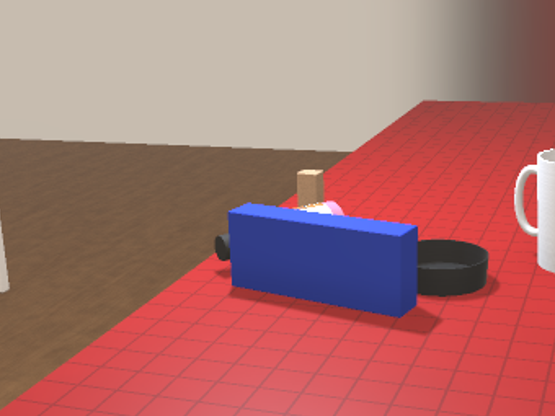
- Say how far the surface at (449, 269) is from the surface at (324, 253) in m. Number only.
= 0.133
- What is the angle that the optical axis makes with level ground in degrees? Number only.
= 15
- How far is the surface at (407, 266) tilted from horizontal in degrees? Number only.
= 90
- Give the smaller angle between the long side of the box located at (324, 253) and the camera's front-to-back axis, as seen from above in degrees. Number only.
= 56
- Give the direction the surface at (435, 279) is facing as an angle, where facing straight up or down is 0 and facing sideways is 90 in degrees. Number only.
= 87
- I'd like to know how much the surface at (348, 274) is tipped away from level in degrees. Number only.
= 90
